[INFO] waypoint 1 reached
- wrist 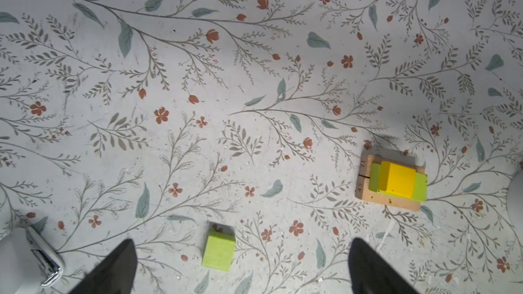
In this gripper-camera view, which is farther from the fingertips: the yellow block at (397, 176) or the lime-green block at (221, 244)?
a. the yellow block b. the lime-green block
a. the yellow block
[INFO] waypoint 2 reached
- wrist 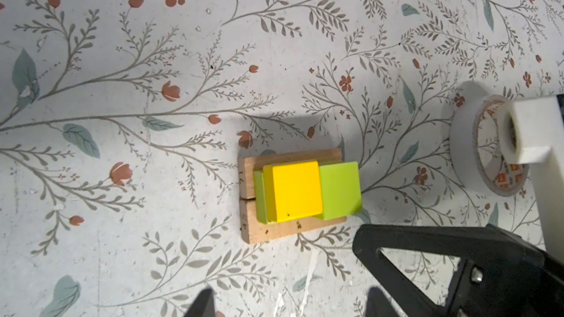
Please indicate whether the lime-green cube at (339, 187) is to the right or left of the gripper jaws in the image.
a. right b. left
a. right
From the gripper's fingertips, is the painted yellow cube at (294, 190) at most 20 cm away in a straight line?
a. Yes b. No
a. Yes
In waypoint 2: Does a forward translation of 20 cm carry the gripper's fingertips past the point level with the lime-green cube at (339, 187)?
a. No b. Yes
b. Yes
